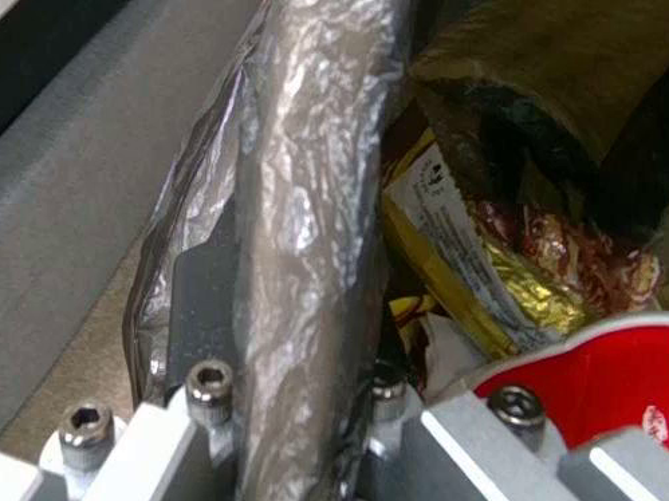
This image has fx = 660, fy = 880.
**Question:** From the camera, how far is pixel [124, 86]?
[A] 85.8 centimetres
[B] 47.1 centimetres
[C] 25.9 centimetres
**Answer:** B

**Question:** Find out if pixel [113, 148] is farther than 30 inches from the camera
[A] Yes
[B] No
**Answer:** B

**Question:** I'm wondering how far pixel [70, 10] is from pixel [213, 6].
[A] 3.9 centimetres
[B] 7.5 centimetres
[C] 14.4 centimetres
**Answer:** C

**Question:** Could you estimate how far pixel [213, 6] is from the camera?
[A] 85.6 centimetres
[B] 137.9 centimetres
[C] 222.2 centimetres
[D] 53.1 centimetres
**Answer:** D

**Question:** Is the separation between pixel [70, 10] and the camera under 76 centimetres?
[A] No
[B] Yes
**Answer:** B

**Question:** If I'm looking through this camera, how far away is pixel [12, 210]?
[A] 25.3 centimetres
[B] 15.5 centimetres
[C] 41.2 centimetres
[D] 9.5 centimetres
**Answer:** C

